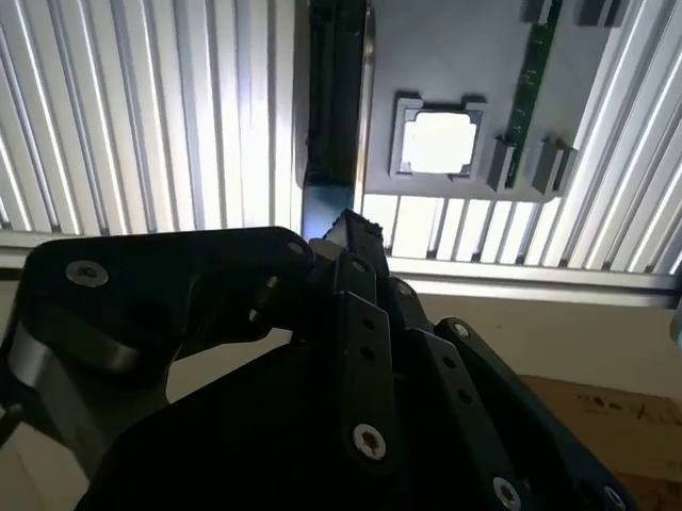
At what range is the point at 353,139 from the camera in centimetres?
15.8

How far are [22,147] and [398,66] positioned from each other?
11.20 inches

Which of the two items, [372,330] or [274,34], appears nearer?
[372,330]

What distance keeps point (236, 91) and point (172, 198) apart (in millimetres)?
104

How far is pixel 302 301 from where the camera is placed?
11.4cm

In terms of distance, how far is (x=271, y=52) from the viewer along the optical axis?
0.924 ft

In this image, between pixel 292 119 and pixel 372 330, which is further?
pixel 292 119

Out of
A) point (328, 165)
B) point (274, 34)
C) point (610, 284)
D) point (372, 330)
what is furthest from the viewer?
point (610, 284)

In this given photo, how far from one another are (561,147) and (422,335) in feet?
0.819

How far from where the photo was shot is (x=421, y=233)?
35.1cm

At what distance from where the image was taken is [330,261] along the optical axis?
130mm

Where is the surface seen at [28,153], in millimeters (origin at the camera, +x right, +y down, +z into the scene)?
(-237, -76, 318)

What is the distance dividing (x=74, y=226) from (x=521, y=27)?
0.369 m

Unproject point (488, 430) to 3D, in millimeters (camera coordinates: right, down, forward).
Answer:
(29, 34, 80)

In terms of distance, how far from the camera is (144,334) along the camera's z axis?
70 mm

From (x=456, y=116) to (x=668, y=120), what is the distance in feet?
0.531

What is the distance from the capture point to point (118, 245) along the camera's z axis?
0.085 metres

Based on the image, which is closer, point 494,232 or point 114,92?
point 114,92

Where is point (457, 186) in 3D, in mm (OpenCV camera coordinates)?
(90, -51, 320)

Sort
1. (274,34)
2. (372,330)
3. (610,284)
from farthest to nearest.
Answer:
(610,284) → (274,34) → (372,330)

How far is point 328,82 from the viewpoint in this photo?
0.149 m

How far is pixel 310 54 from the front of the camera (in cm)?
14.8
